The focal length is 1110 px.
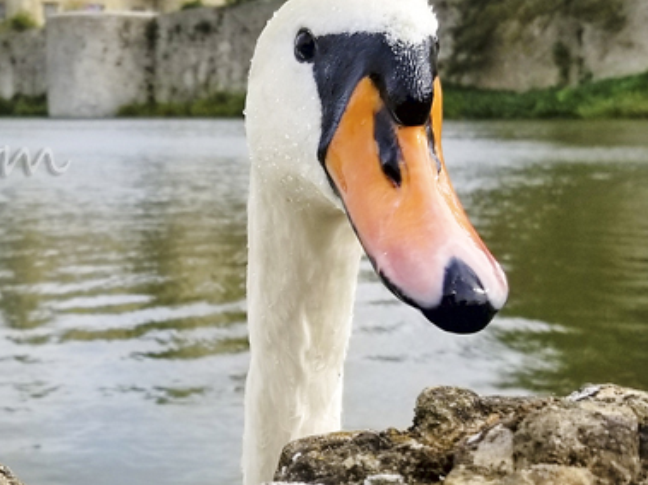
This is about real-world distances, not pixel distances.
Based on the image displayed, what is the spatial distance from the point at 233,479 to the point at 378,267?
2.42m

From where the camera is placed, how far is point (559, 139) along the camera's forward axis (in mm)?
18909

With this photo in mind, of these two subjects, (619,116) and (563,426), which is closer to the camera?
(563,426)

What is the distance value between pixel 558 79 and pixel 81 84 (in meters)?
17.9

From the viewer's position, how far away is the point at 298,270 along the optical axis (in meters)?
2.44

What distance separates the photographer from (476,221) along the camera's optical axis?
925 centimetres

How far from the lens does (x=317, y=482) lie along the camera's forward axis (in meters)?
1.45

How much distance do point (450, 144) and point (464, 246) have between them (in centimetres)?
1716

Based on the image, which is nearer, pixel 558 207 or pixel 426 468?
pixel 426 468

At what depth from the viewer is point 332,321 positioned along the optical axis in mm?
2518

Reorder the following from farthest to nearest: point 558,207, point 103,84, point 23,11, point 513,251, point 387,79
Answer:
point 23,11 > point 103,84 > point 558,207 > point 513,251 > point 387,79

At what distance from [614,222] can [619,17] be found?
1768cm

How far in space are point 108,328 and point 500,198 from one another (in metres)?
5.75

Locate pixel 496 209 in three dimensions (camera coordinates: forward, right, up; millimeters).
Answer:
(10076, 1525, 300)

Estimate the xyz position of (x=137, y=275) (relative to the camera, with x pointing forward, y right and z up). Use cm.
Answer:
(738, -125, -22)

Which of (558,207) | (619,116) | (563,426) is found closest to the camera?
(563,426)

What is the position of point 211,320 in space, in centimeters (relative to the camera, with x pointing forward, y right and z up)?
(616, -63, -43)

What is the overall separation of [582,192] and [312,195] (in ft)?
31.0

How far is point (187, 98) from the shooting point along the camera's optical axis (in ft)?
124

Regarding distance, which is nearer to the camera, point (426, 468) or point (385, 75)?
point (426, 468)

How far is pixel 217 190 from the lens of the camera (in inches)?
490

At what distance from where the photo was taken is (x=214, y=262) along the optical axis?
310 inches

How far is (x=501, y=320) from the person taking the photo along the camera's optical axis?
6.21m
